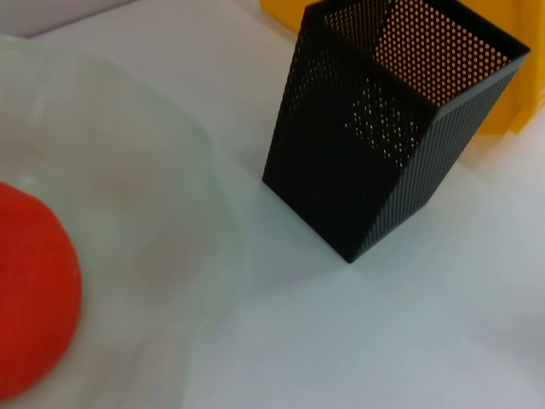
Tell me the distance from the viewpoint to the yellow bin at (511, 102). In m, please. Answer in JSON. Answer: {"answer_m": 0.293}
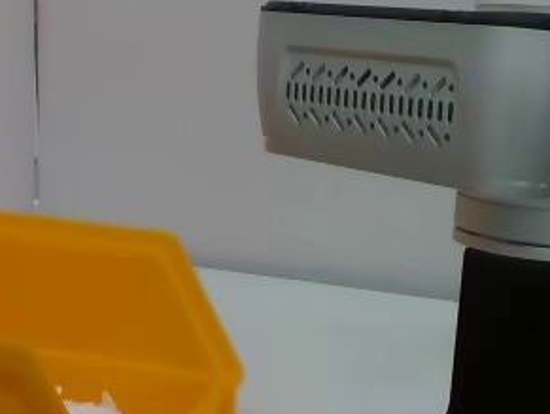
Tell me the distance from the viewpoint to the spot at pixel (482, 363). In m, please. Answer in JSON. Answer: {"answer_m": 0.309}
